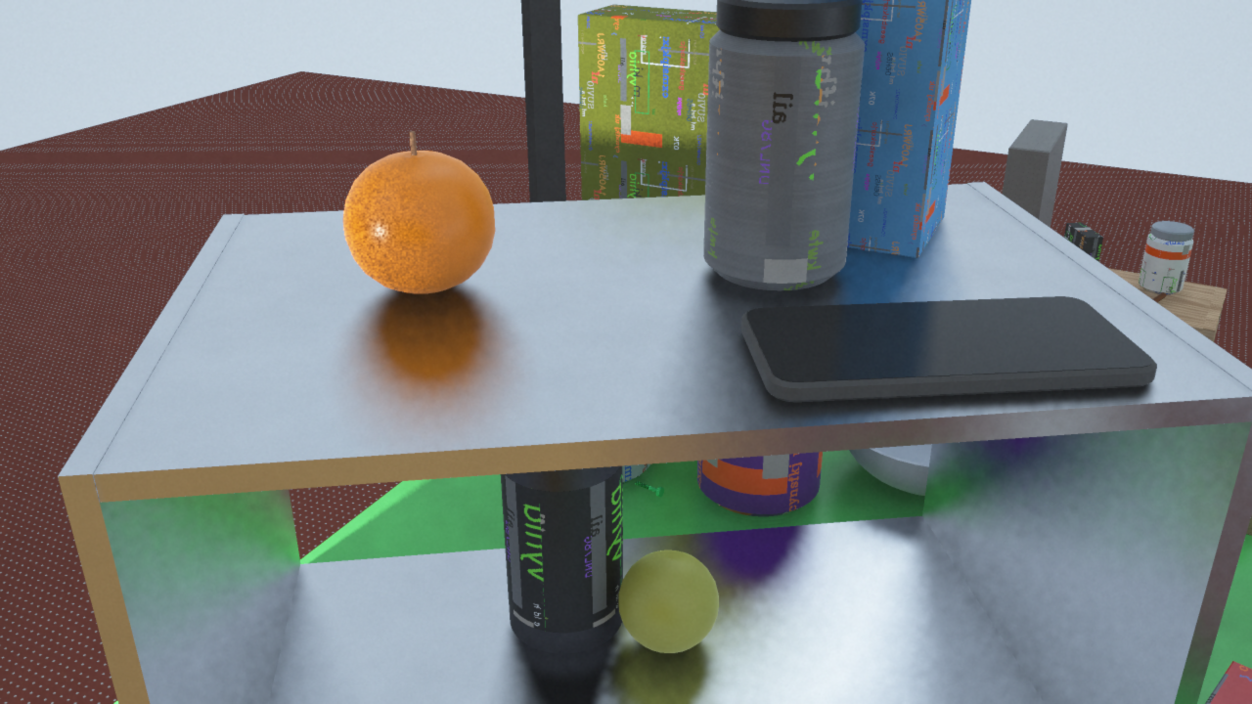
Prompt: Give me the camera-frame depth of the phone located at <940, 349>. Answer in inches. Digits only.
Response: 16.7

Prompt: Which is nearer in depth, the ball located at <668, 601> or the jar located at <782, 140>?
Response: jar

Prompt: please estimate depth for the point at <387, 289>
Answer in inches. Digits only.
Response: 19.8

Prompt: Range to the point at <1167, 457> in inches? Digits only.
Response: 18.3

